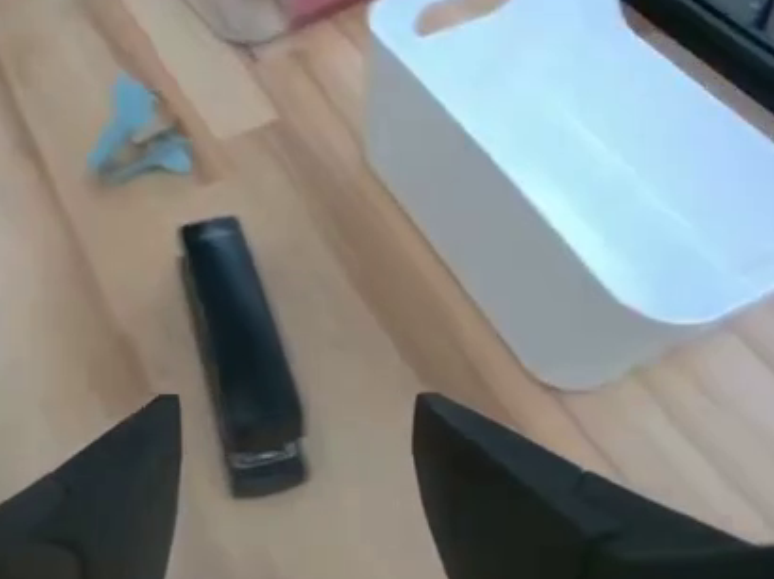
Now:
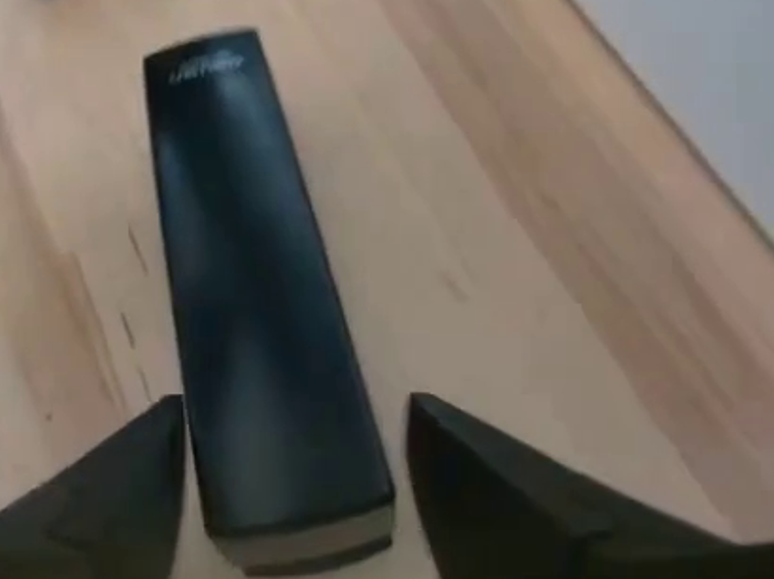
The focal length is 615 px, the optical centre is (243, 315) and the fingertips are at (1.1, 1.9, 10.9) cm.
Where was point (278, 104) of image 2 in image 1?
[248, 253]
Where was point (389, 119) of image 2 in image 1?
[307, 262]
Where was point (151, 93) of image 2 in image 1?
[188, 245]
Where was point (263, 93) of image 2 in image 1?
[240, 248]
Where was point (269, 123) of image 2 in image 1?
[246, 262]
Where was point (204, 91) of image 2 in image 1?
[214, 246]
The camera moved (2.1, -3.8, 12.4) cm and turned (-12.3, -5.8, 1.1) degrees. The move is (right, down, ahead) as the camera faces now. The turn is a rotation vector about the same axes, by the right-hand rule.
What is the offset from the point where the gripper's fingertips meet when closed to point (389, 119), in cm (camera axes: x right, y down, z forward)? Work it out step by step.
Match in image 1: (307, 262)
Lens distortion: small, but the point shifts too little to triangulate reliably
Estimated depth ≈ 16.7 cm
Right of the camera = (x - centre x) × depth / focal length = (389 - 243) × 16.7 / 615 = 4.0 cm
Down from the camera = (y - centre y) × depth / focal length = (119 - 315) × 16.7 / 615 = -5.3 cm
From the fingertips = (right, down, depth) - fingertips = (4.0, -5.3, 16.7) - (1.1, 1.9, 10.9) = (2.9, -7.2, 5.8) cm
Between the fingers? no
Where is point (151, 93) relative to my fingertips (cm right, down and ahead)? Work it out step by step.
Match in image 1: (188, 245)
Lens distortion: small
Without the rotation = (188, 245) rotated by (12.3, 5.8, -1.1) degrees = (247, 107)
Shift in x = 247 - 151 = 96 px
Pixels from centre = 247 - 243 = 4 px
Depth = (focal length × move right - pixels from centre × move ahead) / shift = (615 × 2.1 - 4 × 12.4) / 96 = (1291.5 - 49.6) / 96 = 1241.9 / 96 = 12.9 cm
Right of the camera = (x - centre x) × depth / focal length = (151 - 243) × 12.9 / 615 = -1.9 cm
Down from the camera = (y - centre y) × depth / focal length = (93 - 315) × 12.9 / 615 = -4.7 cm
From the fingertips = (right, down, depth) - fingertips = (-1.9, -4.7, 12.9) - (1.1, 1.9, 10.9) = (-3.0, -6.6, 2.0) cm
Between the fingers? no
